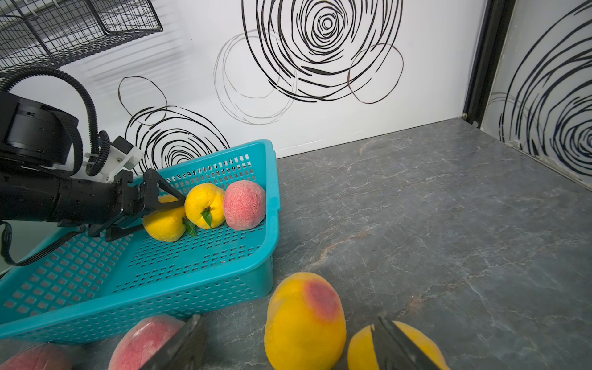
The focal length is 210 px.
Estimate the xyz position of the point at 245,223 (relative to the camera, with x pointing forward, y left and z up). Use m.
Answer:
(0.329, 0.071, -0.057)

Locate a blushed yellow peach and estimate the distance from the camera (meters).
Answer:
[304,320], 0.164 meters

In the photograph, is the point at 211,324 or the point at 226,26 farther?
the point at 226,26

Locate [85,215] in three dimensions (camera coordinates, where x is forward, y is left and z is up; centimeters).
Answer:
(27.3, 26.9, -3.8)

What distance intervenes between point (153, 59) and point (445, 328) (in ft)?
2.224

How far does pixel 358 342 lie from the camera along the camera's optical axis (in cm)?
15.3

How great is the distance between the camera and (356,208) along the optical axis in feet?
1.117

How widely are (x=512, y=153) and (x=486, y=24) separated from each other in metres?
0.247

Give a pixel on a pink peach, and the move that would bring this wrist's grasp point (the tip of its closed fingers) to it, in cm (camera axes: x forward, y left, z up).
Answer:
(244, 205), offset (22.7, 7.2, 2.0)

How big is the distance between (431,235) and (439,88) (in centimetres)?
38.2

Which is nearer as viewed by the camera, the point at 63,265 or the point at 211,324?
the point at 211,324

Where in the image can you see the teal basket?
(224, 281)

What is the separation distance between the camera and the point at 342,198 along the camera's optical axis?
0.368 m

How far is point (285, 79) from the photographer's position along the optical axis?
0.492 metres

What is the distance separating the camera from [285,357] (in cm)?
16.2

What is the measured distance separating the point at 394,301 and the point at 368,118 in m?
0.417

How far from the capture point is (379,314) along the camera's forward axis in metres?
0.217

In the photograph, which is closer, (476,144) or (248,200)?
(248,200)

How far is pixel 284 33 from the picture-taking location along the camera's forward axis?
445 mm

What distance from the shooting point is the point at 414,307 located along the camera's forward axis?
21.4 centimetres
